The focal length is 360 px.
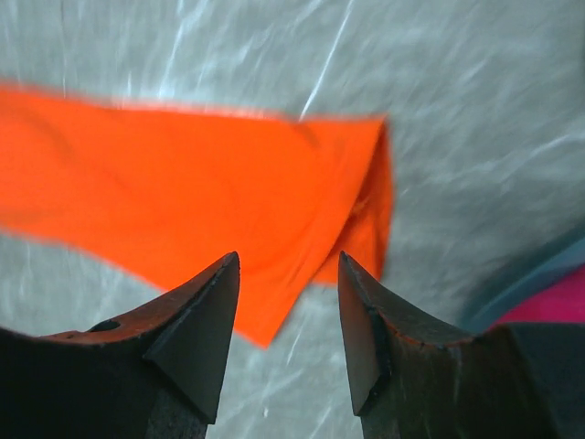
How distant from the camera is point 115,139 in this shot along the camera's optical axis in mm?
272

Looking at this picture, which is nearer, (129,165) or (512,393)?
(512,393)

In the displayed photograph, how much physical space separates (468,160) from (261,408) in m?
0.257

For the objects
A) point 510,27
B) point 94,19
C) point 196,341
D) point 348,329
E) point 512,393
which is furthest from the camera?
point 94,19

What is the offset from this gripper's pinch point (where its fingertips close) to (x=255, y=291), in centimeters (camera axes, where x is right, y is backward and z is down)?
(-2.9, -13.3, 3.9)

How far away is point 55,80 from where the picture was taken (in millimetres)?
271

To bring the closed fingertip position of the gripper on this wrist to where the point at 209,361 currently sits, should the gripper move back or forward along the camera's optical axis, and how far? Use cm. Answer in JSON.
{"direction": "back", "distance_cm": 4.6}

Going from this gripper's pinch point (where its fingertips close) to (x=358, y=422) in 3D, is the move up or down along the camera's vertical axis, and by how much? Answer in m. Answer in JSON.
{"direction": "down", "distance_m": 0.037}

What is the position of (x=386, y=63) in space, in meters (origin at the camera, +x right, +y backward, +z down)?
(0.060, -0.250, -0.108)

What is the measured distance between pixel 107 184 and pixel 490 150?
28.8 cm

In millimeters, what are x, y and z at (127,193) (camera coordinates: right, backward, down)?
(-134, -279, -19)

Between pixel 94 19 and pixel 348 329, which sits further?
pixel 94 19

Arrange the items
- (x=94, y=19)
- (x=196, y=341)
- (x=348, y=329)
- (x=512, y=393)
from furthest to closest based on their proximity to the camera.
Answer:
(x=94, y=19) > (x=348, y=329) > (x=196, y=341) > (x=512, y=393)

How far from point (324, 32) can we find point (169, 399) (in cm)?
24.8

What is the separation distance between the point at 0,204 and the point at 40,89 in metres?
0.100

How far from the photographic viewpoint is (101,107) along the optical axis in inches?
10.66

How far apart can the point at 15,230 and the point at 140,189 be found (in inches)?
4.59

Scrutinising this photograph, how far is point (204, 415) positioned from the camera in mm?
97

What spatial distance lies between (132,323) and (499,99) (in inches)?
10.49

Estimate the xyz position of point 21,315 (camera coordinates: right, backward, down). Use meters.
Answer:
(-0.240, -0.306, 0.084)

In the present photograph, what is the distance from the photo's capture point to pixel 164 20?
0.258 metres

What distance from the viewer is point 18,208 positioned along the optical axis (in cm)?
28.9

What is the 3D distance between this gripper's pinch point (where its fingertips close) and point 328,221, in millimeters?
109

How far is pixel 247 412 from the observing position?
30.2 centimetres

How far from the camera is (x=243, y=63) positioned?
0.258 m

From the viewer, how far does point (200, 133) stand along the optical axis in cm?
26.7

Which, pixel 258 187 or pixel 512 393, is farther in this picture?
pixel 258 187
